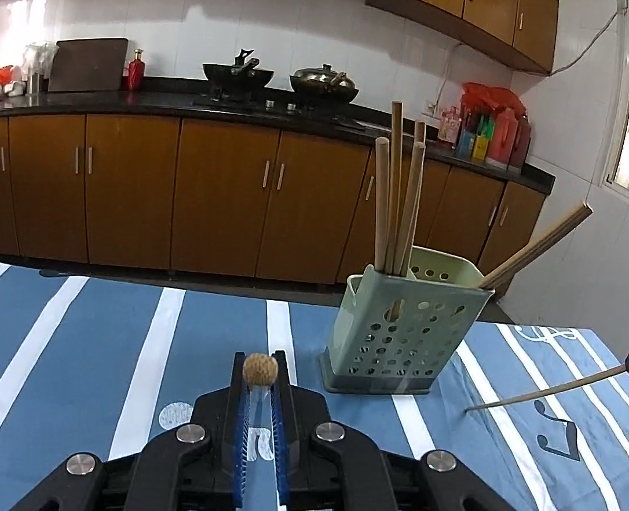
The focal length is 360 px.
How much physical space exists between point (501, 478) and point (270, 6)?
202.3 centimetres

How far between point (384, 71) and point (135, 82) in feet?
4.448

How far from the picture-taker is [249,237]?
151.0 centimetres

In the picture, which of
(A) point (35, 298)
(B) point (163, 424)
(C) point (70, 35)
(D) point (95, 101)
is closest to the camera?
(B) point (163, 424)

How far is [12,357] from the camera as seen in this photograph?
9.87 inches

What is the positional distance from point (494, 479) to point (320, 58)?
6.376 feet

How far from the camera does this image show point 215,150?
1297 mm

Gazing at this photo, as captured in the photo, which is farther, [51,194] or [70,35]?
[70,35]

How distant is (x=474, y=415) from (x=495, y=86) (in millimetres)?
2367

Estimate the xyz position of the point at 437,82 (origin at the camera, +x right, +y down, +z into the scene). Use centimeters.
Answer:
(78.6, -105.3, 192.9)

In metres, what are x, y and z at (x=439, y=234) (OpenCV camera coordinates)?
(0.632, -0.109, 1.721)

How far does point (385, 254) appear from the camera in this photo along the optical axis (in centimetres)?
27.3

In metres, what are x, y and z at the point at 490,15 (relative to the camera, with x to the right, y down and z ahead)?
(1.003, -1.278, 1.429)

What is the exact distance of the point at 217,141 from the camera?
128.2 cm

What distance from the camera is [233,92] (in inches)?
56.12

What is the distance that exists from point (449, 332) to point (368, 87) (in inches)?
72.86

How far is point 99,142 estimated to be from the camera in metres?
1.151

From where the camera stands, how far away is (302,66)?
1.734 m

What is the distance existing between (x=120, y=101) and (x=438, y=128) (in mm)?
1773

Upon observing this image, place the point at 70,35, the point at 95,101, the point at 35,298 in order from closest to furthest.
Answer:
the point at 35,298, the point at 95,101, the point at 70,35

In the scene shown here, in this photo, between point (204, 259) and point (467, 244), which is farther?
point (467, 244)

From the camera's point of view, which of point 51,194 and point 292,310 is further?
point 51,194

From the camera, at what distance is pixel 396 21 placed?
5.610 ft
